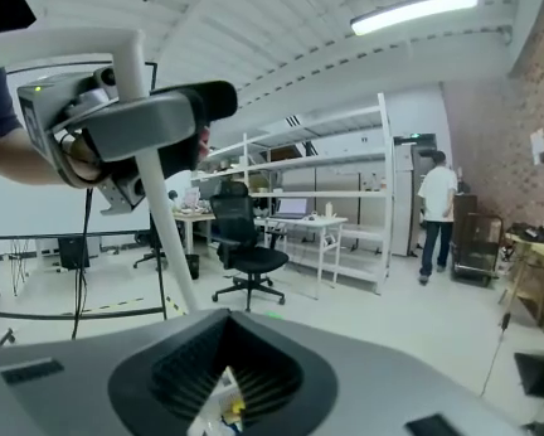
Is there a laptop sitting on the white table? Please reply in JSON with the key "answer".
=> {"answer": "yes"}
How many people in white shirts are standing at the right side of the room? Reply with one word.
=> One
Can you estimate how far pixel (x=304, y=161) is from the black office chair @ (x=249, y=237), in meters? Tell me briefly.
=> Pixel (x=304, y=161) lies at a distance from the black office chair @ (x=249, y=237) of about 1.20 m.
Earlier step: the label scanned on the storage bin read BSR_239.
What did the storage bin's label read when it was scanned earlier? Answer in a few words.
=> It read BSR_239
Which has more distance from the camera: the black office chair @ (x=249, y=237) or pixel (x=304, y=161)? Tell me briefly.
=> As for pixel (x=304, y=161) and the black office chair @ (x=249, y=237), the farther away is pixel (x=304, y=161).
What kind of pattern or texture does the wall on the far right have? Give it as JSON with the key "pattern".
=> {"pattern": "brick"}
